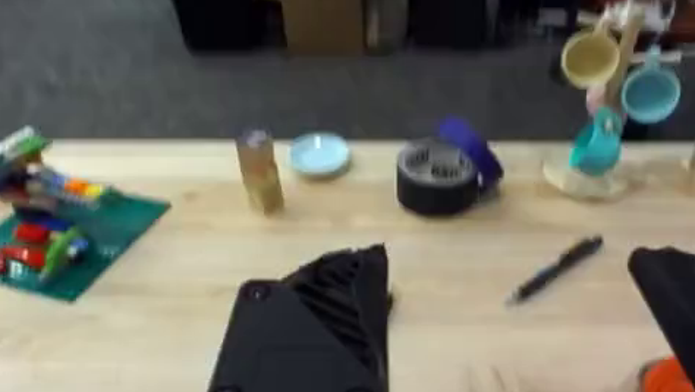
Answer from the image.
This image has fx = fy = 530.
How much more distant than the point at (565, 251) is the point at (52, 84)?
Around 2.54 m.
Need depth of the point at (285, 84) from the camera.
Around 2.94 m.
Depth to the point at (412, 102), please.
Around 2.69 m.
